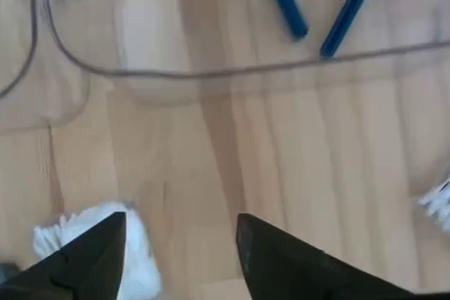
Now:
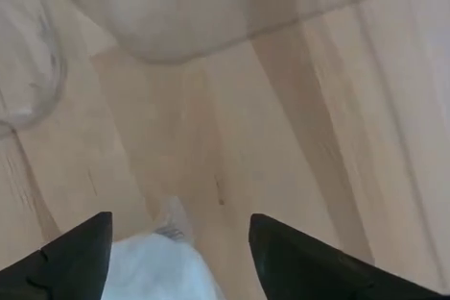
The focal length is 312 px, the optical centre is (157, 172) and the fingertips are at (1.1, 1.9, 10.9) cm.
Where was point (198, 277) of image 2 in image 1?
[137, 234]
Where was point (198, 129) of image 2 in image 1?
[159, 148]
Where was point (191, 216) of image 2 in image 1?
[144, 199]
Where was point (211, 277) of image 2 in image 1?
[147, 239]
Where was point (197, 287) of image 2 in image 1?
[135, 242]
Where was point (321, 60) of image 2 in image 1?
[239, 121]
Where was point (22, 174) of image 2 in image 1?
[47, 154]
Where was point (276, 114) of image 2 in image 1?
[207, 148]
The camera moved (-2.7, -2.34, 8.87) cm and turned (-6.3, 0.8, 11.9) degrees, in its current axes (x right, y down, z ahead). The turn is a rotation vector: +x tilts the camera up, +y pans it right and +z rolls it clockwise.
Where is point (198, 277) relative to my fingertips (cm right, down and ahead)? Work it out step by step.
In image 1: (137, 234)
Lens distortion: small
Corrected for the turn = (137, 234) rotated by (6.3, -0.8, -11.9) degrees = (143, 202)
Disparity in y = 202 - 277 = -75 px
Pixels from centre = 202 - 172 = 30 px
Depth = (focal length · move down - pixels from centre · move ahead) / disparity = (312 · (-2.34) - 30 · 8.87) / (-75) = (-730.08 - 266.1) / (-75) = -996.18 / (-75) = 13.3 cm
Right of the camera = (x - centre x) · depth / focal length = (198 - 157) · 13.3 / 312 = 1.7 cm
Down from the camera = (y - centre y) · depth / focal length = (277 - 172) · 13.3 / 312 = 4.5 cm
Offset = (right, down, depth) - fingertips = (1.7, 4.5, 13.3) - (1.1, 1.9, 10.9) = (0.6, 2.6, 2.4) cm
Between the fingers? no
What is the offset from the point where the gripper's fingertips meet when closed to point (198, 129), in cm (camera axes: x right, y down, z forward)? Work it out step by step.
In image 1: (159, 148)
Lens distortion: small
Corrected for the turn = (159, 148) rotated by (6.3, -0.8, -11.9) degrees = (146, 114)
Disparity in x = 146 - 198 = -52 px
Pixels from centre = 146 - 157 = -11 px
Depth = (focal length · move right - pixels from centre · move ahead) / disparity = (312 · (-2.7) - (-11) · 8.87) / (-52) = (-842.4 - (-97.57)) / (-52) = -744.83 / (-52) = 14.3 cm
Right of the camera = (x - centre x) · depth / focal length = (198 - 157) · 14.3 / 312 = 1.9 cm
Down from the camera = (y - centre y) · depth / focal length = (129 - 172) · 14.3 / 312 = -2.0 cm
Offset = (right, down, depth) - fingertips = (1.9, -2.0, 14.3) - (1.1, 1.9, 10.9) = (0.8, -3.9, 3.4) cm
Between the fingers? no
